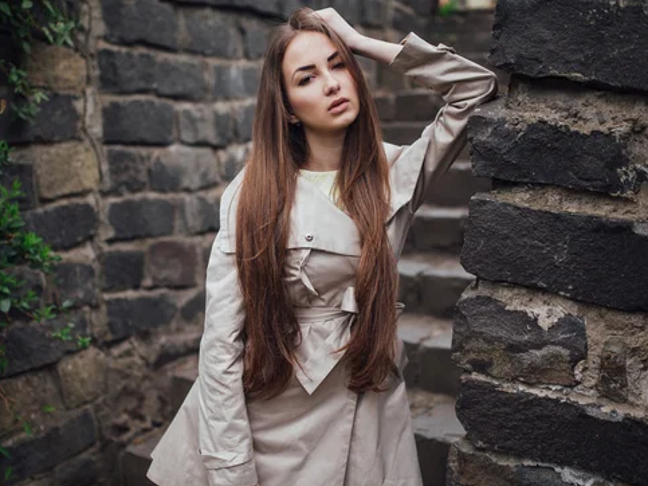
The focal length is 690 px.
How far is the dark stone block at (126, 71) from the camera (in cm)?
290.4
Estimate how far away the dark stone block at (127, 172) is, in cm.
297.1
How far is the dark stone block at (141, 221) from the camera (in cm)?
304.7
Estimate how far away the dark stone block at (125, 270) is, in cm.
299.5
